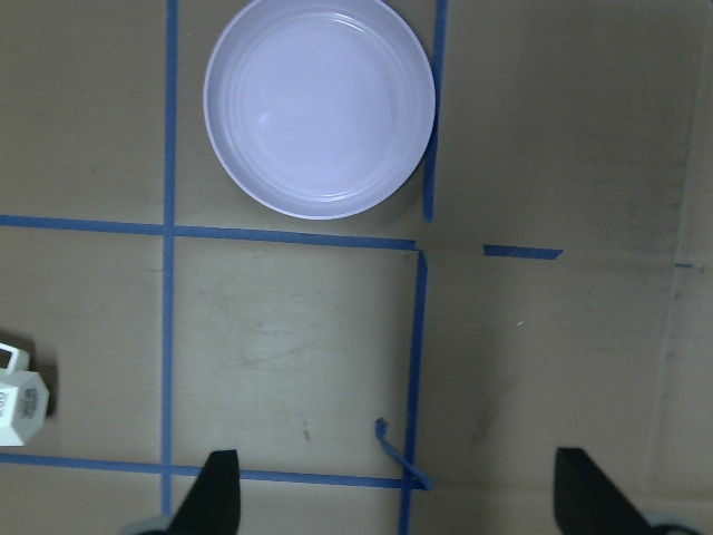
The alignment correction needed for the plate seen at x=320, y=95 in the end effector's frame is 5 cm left and 18 cm up.
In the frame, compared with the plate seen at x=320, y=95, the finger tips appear lower.
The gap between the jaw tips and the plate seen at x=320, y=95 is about 37 cm.
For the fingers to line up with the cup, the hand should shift 31 cm left.
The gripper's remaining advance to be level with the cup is 29 cm.
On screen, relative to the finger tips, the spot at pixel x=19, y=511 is lower.
